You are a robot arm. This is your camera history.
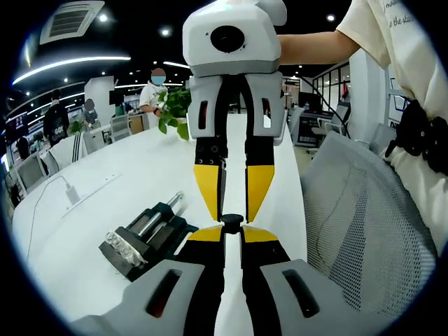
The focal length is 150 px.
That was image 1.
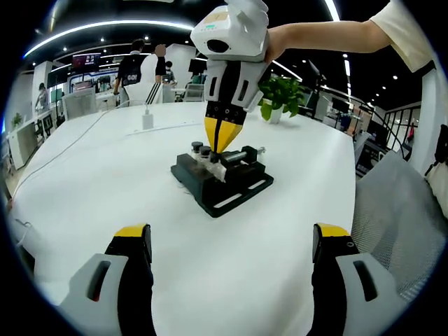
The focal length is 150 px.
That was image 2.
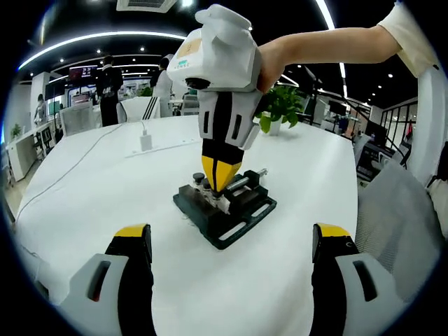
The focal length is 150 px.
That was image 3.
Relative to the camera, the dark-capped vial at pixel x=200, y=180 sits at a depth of 22.1 centimetres.
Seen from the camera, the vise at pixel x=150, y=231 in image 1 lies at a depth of 19.7 centimetres.
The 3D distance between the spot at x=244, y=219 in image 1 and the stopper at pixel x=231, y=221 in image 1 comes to 16.2 centimetres.
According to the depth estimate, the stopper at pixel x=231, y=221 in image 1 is 11.4 centimetres from the camera.
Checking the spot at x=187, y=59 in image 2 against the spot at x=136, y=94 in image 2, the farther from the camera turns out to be the spot at x=187, y=59 in image 2.
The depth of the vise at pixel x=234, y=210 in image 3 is 21.6 centimetres.
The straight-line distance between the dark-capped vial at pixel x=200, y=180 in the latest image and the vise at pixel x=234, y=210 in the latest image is 7.0 centimetres.
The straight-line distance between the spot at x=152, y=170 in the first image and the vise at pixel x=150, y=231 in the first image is 30.2 centimetres.
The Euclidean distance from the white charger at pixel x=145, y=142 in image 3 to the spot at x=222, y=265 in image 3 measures 41.6 centimetres.
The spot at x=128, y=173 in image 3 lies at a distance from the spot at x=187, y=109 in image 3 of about 297.1 centimetres.
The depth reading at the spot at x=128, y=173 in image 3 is 30.8 centimetres.
